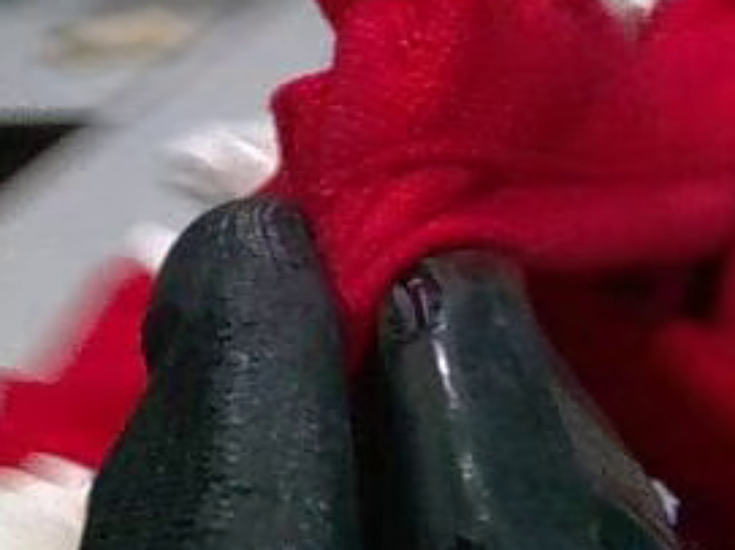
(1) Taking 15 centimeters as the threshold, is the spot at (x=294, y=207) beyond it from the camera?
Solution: no
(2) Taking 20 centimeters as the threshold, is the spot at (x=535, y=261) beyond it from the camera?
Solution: no
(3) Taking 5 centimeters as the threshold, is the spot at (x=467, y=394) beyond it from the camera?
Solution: yes
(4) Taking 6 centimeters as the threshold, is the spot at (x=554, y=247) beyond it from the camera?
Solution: yes
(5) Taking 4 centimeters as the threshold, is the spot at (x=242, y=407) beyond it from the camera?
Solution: yes
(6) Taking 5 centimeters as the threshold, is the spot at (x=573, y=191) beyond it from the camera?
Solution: yes
